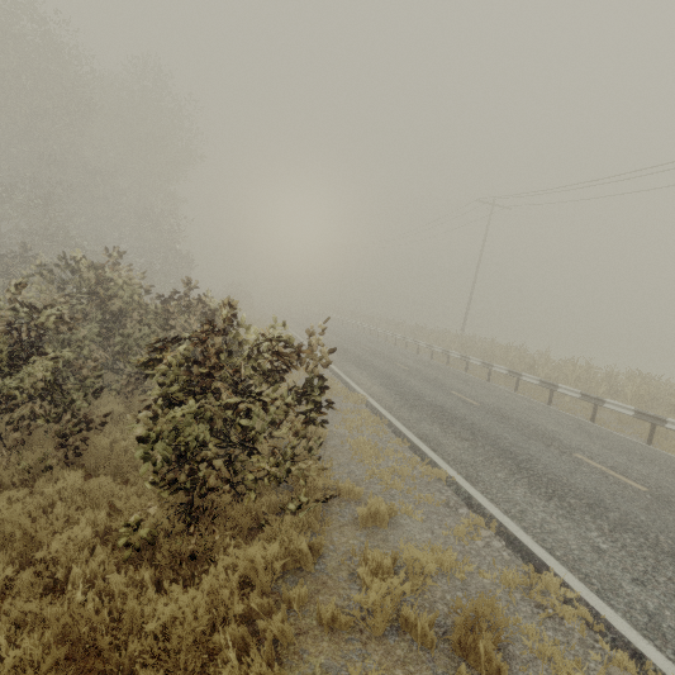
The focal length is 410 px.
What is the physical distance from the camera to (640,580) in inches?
191

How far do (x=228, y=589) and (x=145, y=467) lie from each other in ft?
4.90

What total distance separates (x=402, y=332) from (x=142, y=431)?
31.4 metres

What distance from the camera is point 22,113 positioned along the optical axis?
2263 cm

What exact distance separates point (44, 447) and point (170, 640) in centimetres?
409

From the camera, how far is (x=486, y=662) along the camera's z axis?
11.6 feet

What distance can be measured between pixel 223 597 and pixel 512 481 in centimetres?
575

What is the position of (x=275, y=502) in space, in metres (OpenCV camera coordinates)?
(-0.93, 2.50, 5.98)

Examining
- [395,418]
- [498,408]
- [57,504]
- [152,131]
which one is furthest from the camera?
[152,131]

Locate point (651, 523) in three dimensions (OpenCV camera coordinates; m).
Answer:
(5.08, 3.02, 6.29)

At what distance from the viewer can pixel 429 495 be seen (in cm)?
670

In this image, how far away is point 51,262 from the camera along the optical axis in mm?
15850

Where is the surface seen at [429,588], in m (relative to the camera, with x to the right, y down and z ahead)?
(1.10, 2.99, 4.62)

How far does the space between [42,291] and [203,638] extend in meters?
8.70

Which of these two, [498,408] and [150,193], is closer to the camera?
[498,408]

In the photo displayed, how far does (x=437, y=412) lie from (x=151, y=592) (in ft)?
30.3

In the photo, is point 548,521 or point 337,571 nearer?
point 337,571

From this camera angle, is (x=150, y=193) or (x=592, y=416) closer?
(x=592, y=416)

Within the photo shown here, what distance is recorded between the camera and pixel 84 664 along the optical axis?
11.3ft

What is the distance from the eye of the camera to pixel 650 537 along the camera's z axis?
19.2 ft

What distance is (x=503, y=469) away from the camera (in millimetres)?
8015

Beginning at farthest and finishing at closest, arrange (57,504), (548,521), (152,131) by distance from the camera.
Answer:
(152,131)
(548,521)
(57,504)

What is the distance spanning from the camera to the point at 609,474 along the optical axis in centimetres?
824
